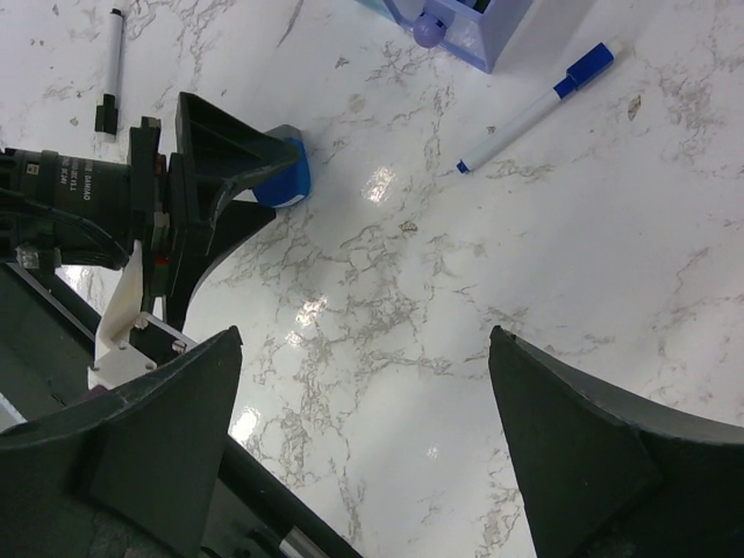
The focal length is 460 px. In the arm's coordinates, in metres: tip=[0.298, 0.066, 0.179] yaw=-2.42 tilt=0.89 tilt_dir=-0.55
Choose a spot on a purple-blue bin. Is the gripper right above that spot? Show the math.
Purple-blue bin: at (477, 35)
Spot straight below the gripper: (450, 303)
Error right in the image ≈ 0.025 m
Error up in the image ≈ 0.145 m
Image right, in the arm's axes = (cos(yaw), sin(yaw)) = (cos(-2.42), sin(-2.42)) = (-0.751, -0.661)
Image up, in the arm's axes = (-sin(yaw), cos(yaw)) = (0.661, -0.751)
Move = error right × image right + error up × image up = 0.025 × (-0.751, -0.661) + 0.145 × (0.661, -0.751) = (0.077, -0.125) m
New position = tip + move = (0.298, 0.066) + (0.077, -0.125) = (0.375, -0.059) m
Distance to move = √(0.077² + (-0.125)²) = 0.147 m
Lined up (within 0.02 m)? 0.147 ≥ 0.02, so no
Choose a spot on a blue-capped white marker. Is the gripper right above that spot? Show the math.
Blue-capped white marker: at (602, 55)
Spot straight below the gripper: (450, 303)
Error right in the image ≈ 0.090 m
Error up in the image ≈ 0.145 m
Image right, in the arm's axes = (cos(yaw), sin(yaw)) = (cos(-2.42), sin(-2.42)) = (-0.751, -0.661)
Image up, in the arm's axes = (-sin(yaw), cos(yaw)) = (0.661, -0.751)
Move = error right × image right + error up × image up = 0.090 × (-0.751, -0.661) + 0.145 × (0.661, -0.751) = (0.028, -0.168) m
New position = tip + move = (0.298, 0.066) + (0.028, -0.168) = (0.326, -0.102) m
Distance to move = √(0.028² + (-0.168)²) = 0.170 m
Lined up (within 0.02 m)? 0.170 ≥ 0.02, so no
